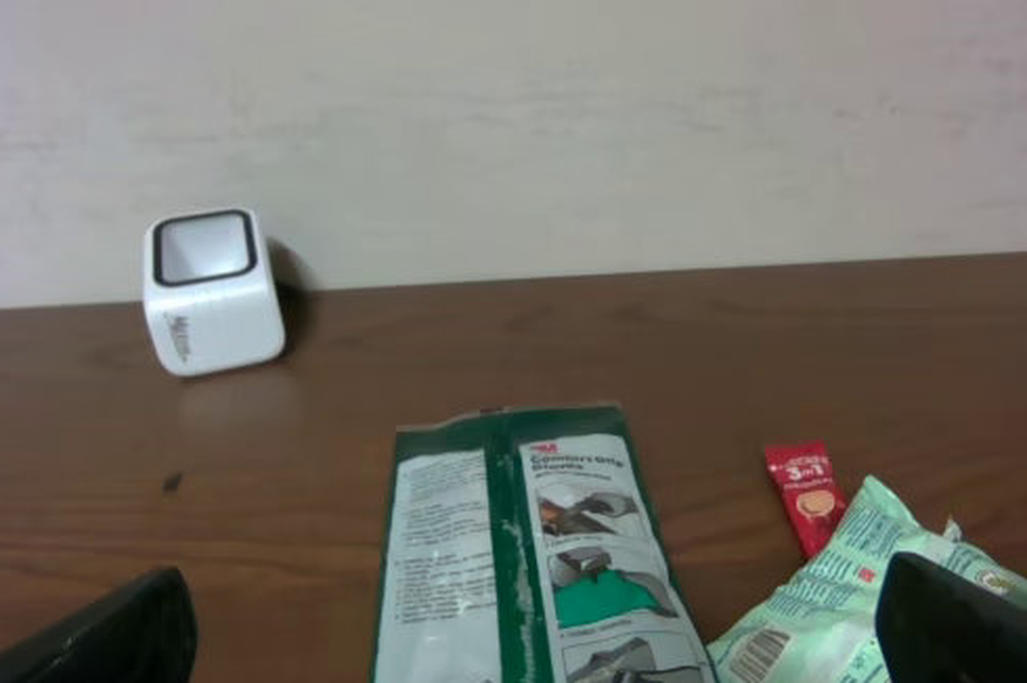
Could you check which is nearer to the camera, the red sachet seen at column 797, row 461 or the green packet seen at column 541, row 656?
The green packet

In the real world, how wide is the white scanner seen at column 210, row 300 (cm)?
8.5 cm

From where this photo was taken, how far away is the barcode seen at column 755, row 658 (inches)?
10.2 in

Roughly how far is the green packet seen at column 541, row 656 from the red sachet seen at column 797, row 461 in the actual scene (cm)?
18.4 cm

